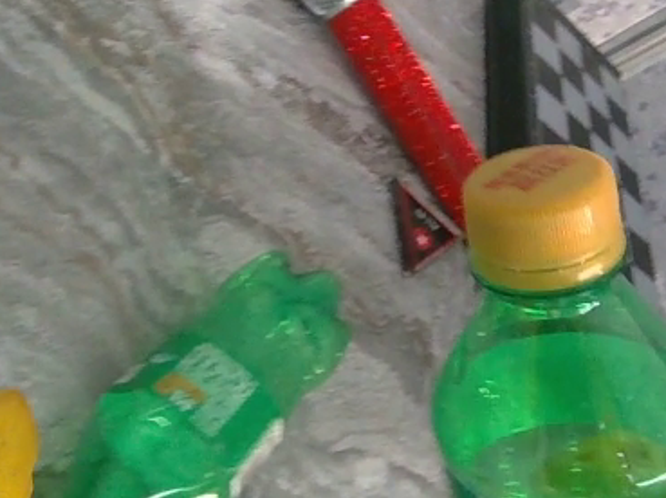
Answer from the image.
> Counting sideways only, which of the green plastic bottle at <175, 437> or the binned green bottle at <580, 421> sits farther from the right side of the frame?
the green plastic bottle
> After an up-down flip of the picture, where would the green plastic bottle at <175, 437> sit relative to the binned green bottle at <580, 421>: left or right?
left
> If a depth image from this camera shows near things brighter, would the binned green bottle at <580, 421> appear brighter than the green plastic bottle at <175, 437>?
yes
